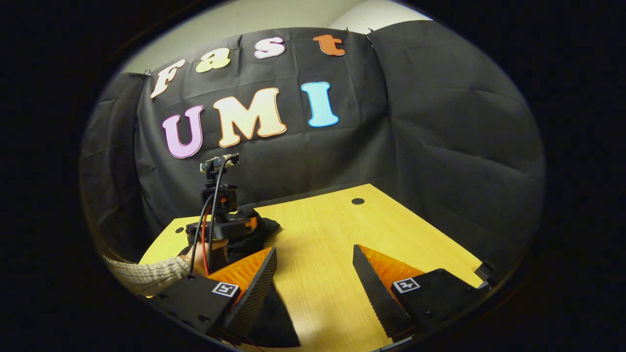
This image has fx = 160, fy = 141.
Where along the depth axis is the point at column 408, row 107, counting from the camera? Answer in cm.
66.6 cm from the camera.
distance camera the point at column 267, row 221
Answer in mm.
Close to 535 mm.
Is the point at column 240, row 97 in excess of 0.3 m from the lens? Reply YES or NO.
YES
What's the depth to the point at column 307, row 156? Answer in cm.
Maybe 80.7 cm.
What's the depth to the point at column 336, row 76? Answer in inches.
26.8 in, roughly.
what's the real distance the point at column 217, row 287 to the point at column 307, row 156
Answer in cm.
roughly 79.0 cm
